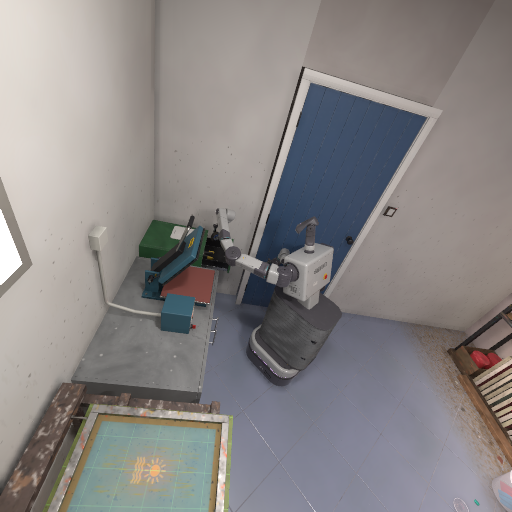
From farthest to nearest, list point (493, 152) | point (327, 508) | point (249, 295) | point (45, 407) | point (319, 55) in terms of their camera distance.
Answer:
point (249, 295)
point (493, 152)
point (327, 508)
point (319, 55)
point (45, 407)

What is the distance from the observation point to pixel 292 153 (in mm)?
1807

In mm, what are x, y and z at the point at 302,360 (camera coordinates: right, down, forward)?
(345, 776, 1980)

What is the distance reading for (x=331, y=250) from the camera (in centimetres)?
180.7

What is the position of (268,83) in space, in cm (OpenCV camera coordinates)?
(7.7, -106.2, 164.1)

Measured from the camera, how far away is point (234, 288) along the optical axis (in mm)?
2770

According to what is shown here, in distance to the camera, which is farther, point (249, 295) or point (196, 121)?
point (249, 295)

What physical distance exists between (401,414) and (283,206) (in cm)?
201.4

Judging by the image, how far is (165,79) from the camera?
1.621m

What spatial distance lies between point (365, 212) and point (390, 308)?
1.453 meters

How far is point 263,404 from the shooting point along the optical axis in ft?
6.718

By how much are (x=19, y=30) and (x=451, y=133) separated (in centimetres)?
227.7

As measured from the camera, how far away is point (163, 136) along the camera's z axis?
1826 mm

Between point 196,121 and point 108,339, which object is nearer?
point 108,339

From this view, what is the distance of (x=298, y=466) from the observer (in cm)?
179.4

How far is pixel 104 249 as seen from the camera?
52.71 inches

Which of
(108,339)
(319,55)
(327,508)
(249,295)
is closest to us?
(108,339)

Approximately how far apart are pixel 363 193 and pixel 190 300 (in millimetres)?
1464

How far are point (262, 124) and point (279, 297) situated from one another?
3.886ft

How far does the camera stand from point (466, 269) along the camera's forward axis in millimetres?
2642

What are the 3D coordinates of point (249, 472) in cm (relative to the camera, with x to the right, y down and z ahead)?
(-4.2, 138.5, 170.5)

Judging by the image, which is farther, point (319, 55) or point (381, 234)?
point (381, 234)

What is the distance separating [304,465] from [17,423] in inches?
66.44
